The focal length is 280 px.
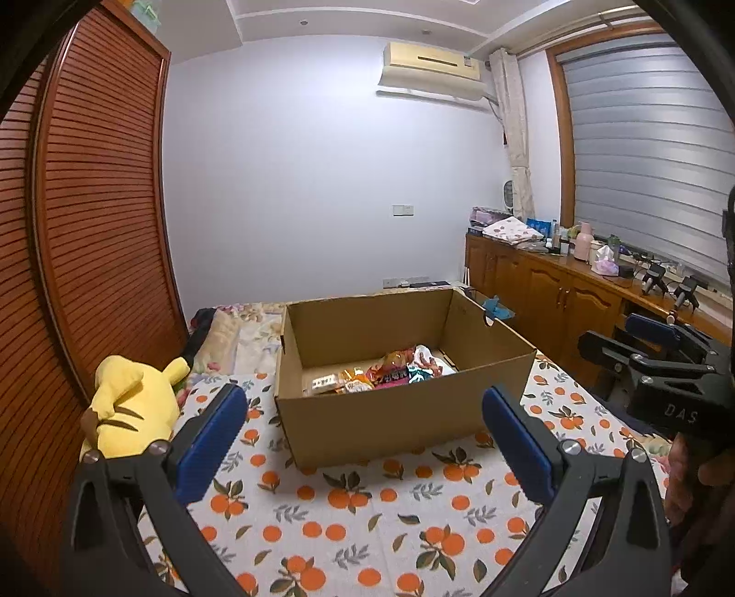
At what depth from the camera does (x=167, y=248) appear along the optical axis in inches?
39.90

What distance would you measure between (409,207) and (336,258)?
2.330 feet

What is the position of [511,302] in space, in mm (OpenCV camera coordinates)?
(1041, -20, 1818)

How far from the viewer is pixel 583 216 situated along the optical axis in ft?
4.799

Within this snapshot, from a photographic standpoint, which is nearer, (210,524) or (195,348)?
(210,524)

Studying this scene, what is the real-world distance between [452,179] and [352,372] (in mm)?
2147

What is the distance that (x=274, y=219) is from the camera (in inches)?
76.66

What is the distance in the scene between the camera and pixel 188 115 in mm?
1462

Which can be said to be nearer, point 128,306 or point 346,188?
point 128,306

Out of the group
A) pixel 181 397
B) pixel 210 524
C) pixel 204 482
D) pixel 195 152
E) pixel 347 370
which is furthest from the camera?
pixel 195 152

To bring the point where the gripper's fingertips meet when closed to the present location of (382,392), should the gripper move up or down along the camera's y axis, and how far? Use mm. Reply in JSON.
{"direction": "down", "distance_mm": 48}

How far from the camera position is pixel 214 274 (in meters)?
1.984

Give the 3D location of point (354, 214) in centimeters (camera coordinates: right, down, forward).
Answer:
(-8.3, -68.9, 206.6)

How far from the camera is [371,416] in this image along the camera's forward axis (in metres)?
0.268

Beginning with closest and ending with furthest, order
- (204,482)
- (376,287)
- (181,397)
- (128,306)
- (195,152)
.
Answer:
1. (204,482)
2. (181,397)
3. (128,306)
4. (195,152)
5. (376,287)

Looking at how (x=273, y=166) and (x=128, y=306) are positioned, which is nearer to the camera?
(x=128, y=306)

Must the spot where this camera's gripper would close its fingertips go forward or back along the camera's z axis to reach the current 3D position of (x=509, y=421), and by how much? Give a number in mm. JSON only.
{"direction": "back", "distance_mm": 46}

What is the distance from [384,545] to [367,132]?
224.4cm

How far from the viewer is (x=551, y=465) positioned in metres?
0.058

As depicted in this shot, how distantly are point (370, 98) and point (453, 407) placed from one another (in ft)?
7.288

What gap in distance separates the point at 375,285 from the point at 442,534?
84.93 inches

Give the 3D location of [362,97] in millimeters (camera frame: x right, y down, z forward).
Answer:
(-21, -1573, 1719)

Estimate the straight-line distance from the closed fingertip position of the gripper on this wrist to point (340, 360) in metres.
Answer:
0.377

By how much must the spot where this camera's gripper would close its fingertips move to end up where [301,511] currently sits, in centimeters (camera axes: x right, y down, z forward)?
(-6.8, 18.4, 10.4)

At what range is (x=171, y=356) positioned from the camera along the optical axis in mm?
981

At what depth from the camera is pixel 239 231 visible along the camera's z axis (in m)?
1.916

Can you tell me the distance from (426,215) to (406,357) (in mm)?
1943
